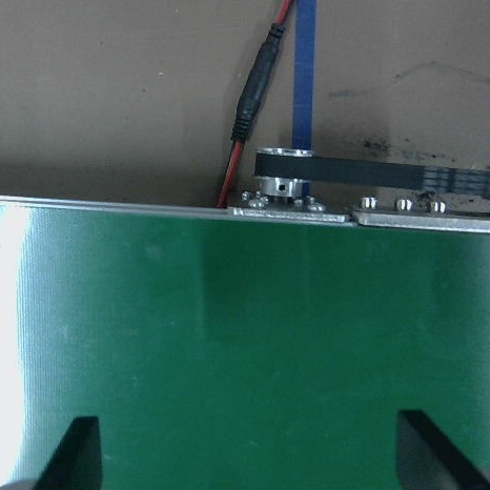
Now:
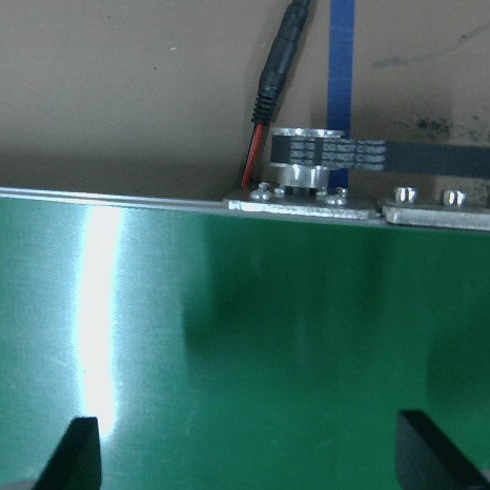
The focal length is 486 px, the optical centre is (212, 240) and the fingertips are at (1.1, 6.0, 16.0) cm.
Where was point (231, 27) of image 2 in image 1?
[213, 59]
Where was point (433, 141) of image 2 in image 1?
[376, 158]
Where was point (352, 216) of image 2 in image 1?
[332, 219]
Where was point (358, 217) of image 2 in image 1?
[337, 220]
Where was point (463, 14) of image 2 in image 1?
[397, 59]
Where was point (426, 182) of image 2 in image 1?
[370, 191]
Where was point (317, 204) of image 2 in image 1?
[302, 210]
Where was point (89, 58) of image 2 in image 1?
[82, 78]
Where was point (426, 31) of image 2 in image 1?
[369, 70]
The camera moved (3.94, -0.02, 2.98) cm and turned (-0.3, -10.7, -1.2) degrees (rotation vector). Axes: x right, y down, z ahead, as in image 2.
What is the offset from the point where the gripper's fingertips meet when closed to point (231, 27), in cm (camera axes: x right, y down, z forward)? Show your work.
In image 1: (213, 59)
Lens distortion: small
Corrected for the turn = (213, 59) rotated by (0.3, 10.7, 1.2) degrees = (309, 54)
Disparity in x = 309 - 231 = 78 px
Pixels from centre = 309 - 212 = 97 px
Depth = (focal length · move right - pixels from centre · move ahead) / disparity = (486 · 3.94 - 97 · 2.98) / 78 = (1914.84 - 289.06) / 78 = 1625.78 / 78 = 20.8 cm
Right of the camera = (x - centre x) · depth / focal length = (231 - 212) · 20.8 / 486 = 0.8 cm
Down from the camera = (y - centre y) · depth / focal length = (27 - 240) · 20.8 / 486 = -9.1 cm
Offset = (right, down, depth) - fingertips = (0.8, -9.1, 20.8) - (1.1, 6.0, 16.0) = (-0.3, -15.1, 4.8) cm
Is that point where the fingertips would close? no
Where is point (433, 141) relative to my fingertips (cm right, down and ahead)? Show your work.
In image 1: (376, 158)
Lens distortion: small
Corrected for the turn = (376, 158) rotated by (0.3, 10.7, 1.2) degrees = (487, 153)
Disparity in x = 487 - 433 = 54 px
Pixels from centre = 487 - 212 = 275 px
Depth = (focal length · move right - pixels from centre · move ahead) / disparity = (486 · 3.94 - 275 · 2.98) / 54 = (1914.84 - 819.5) / 54 = 1095.34 / 54 = 20.3 cm
Right of the camera = (x - centre x) · depth / focal length = (433 - 212) · 20.3 / 486 = 9.2 cm
Down from the camera = (y - centre y) · depth / focal length = (141 - 240) · 20.3 / 486 = -4.1 cm
Offset = (right, down, depth) - fingertips = (9.2, -4.1, 20.3) - (1.1, 6.0, 16.0) = (8.1, -10.1, 4.3) cm
Is that point where the fingertips would close? no
